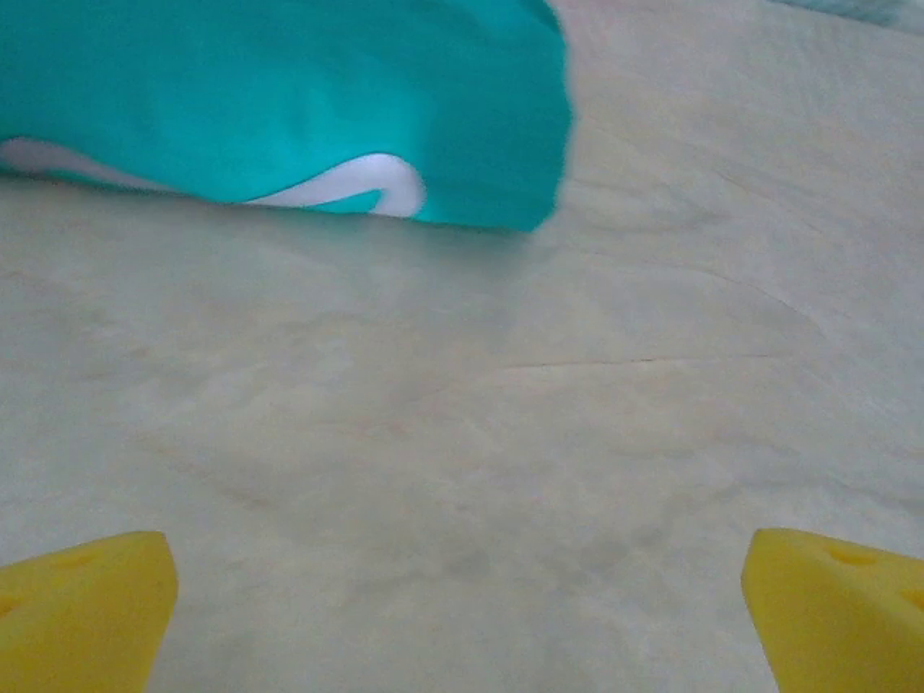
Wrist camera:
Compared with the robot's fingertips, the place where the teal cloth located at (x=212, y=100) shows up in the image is higher.
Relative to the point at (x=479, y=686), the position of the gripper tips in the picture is higher.
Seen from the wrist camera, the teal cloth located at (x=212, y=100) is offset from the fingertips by 70 mm to the left.
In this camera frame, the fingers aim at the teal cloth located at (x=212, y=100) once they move up.
